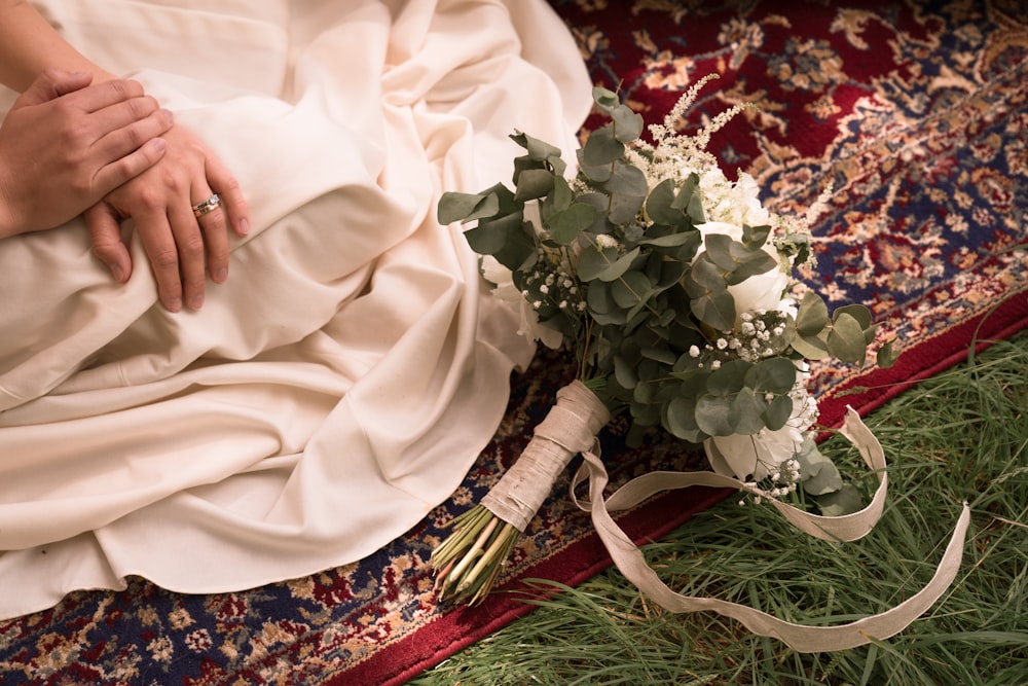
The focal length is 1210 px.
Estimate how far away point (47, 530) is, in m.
0.912
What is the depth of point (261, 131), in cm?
93.1
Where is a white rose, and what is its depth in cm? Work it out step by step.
Position in the image: (766, 440)
Edge pixels: (719, 473), (814, 400)
Apparent size = √((814 - 719)² + (473 - 400)²) = 120 px
Physical size ≈ 9.0 cm
Distance from the camera = focal length × physical size / apparent size = 1210 × 9.0 / 120 = 90.8 cm
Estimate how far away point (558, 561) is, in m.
0.978
